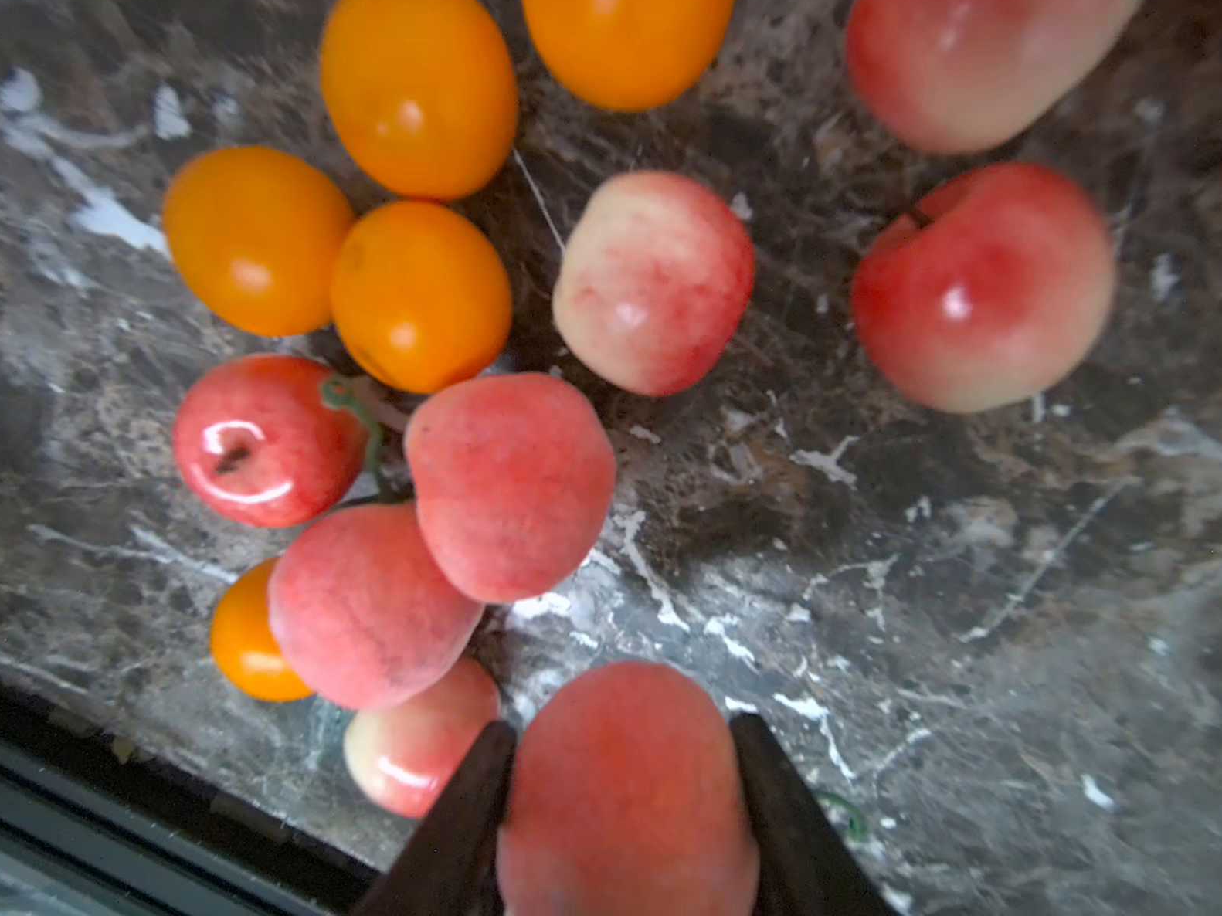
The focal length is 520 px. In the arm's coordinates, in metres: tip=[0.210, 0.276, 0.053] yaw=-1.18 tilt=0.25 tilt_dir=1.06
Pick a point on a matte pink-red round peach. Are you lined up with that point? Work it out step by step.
Matte pink-red round peach: at (626, 798)
Going straight down, the gripper lands at: (651, 617)
Offset right in the image ≈ 0.003 m
Offset up in the image ≈ 0.013 m, after correcting for the viewing angle (in raw pixels, the point is below the landing spot)
Image right, in the arm's axes = (cos(yaw), sin(yaw)) = (cos(-1.18), sin(-1.18)) = (0.381, -0.925)
Image up, in the arm's axes = (-sin(yaw), cos(yaw)) = (0.925, 0.381)
Move = offset right · image right + offset up · image up = 0.003 · (0.381, -0.925) + 0.013 · (0.925, 0.381) = (0.013, 0.002) m
Target = tip + move = (0.210, 0.276) + (0.013, 0.002) = (0.223, 0.278) m
Distance to move = √(0.013² + 0.002²) = 0.013 m
Lined up (within 0.02 m)? 0.013 < 0.02, so yes
